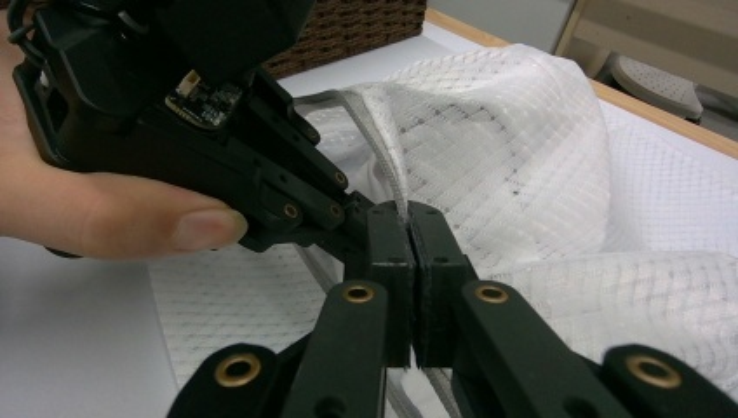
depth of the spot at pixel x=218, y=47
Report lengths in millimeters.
77 mm
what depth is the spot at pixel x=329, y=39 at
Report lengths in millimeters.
333 mm
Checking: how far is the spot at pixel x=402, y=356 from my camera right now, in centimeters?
9.9 cm
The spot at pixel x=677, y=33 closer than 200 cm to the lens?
yes
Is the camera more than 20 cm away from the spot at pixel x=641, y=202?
yes
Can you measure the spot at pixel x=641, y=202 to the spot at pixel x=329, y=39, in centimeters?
27.2 cm
